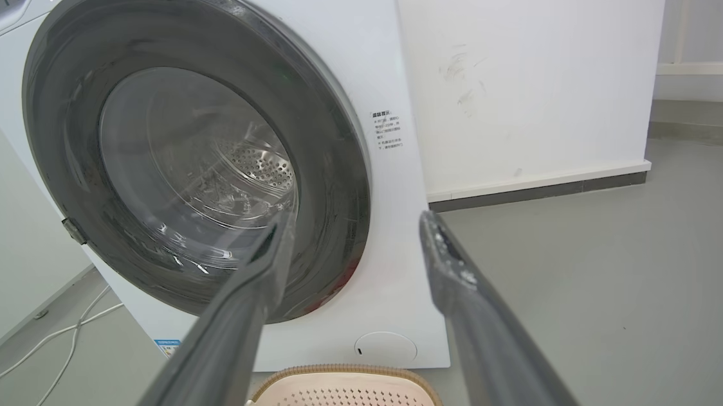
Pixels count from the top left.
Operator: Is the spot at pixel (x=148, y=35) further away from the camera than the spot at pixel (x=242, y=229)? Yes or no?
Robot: No.
